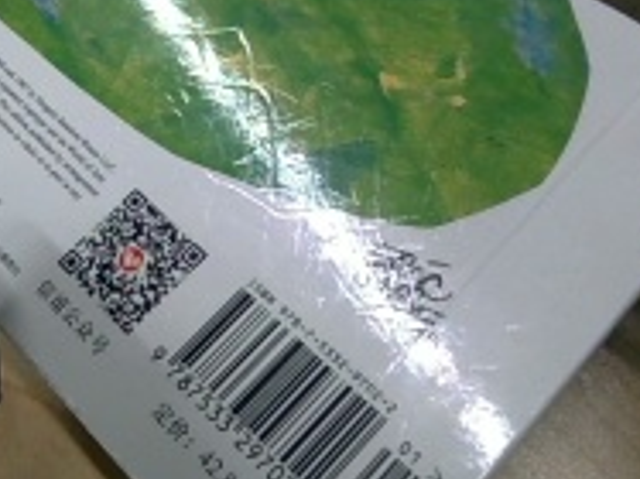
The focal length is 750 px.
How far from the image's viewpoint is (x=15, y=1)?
0.102m

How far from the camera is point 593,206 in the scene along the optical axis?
0.096 meters

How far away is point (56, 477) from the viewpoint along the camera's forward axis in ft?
0.331

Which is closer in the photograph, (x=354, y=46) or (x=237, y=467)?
(x=237, y=467)

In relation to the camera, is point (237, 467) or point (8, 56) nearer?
point (237, 467)

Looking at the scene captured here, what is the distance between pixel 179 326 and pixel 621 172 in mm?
59

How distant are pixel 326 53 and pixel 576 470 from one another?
6.5 centimetres

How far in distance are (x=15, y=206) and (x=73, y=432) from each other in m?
0.033

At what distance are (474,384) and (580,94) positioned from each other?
43 millimetres

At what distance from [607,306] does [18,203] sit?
0.075 metres

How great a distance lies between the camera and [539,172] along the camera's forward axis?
0.098 metres

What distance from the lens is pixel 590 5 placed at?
107 mm

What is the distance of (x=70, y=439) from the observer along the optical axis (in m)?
0.103

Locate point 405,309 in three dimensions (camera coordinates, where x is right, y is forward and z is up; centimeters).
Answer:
(1.0, 9.1, -0.8)

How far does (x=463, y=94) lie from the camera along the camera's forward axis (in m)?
0.102

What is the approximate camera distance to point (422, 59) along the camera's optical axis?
0.341ft

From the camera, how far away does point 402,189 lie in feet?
0.318

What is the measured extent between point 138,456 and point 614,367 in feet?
0.208

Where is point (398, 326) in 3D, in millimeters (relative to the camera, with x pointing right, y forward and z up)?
(9, 90, -10)

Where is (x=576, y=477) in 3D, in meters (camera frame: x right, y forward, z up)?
(0.032, 0.098, -0.030)
